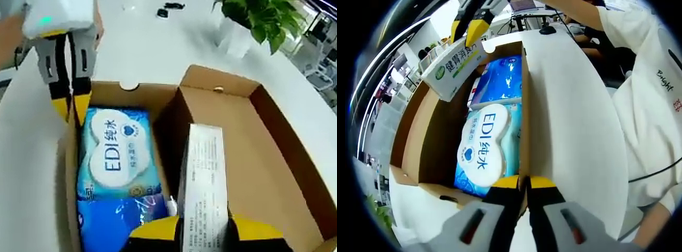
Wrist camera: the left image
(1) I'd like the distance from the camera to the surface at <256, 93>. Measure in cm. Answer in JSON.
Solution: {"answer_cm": 34.9}
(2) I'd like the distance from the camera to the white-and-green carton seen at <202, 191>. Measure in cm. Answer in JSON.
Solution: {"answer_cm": 11.7}
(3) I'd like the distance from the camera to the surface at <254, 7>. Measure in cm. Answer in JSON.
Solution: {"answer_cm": 53.3}
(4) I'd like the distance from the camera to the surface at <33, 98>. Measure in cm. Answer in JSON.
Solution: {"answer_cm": 32.0}
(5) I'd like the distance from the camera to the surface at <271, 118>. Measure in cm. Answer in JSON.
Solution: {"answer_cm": 31.5}
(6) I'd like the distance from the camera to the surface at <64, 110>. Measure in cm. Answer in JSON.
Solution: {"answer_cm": 23.6}
